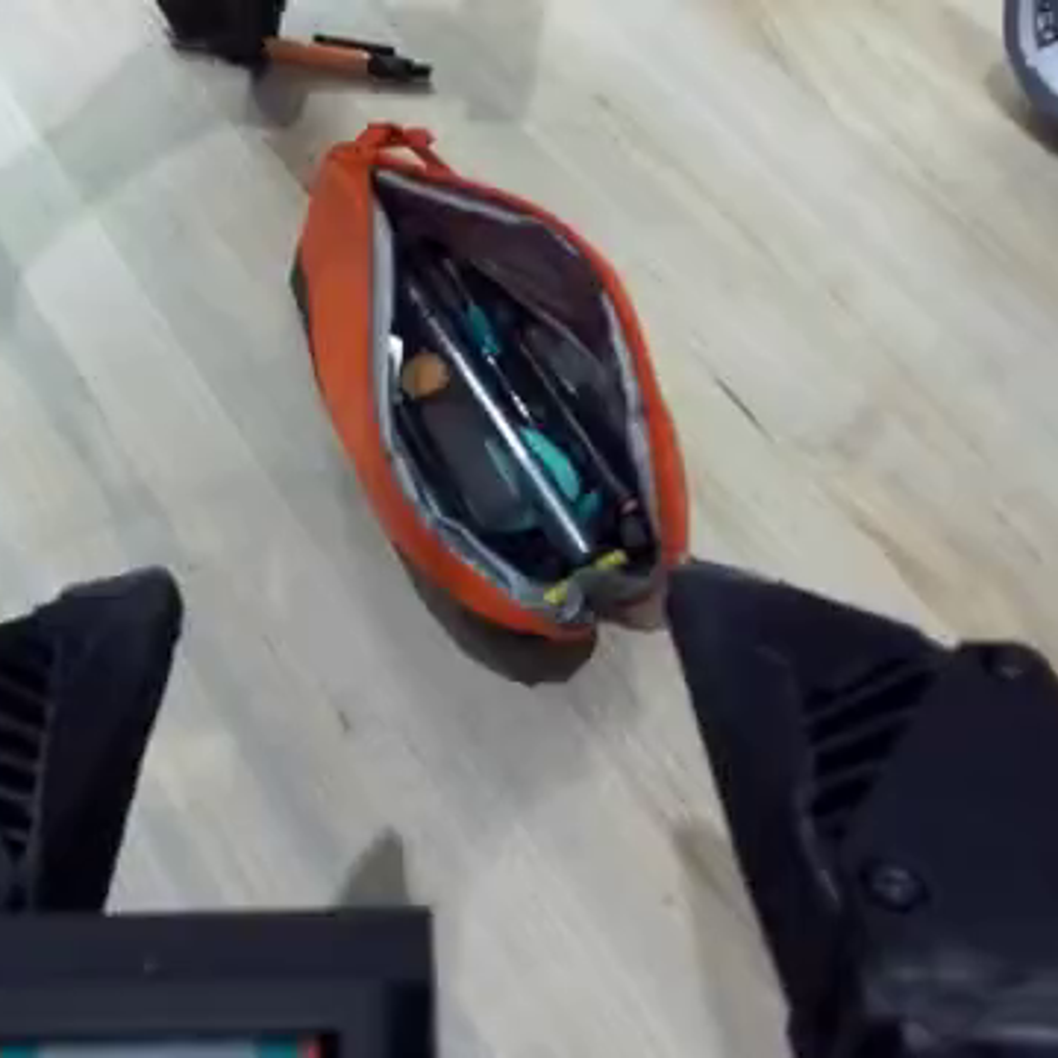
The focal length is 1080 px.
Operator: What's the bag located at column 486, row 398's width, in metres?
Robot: 0.112
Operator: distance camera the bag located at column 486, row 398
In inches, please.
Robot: 16.5
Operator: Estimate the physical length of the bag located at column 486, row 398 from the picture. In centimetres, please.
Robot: 21.7
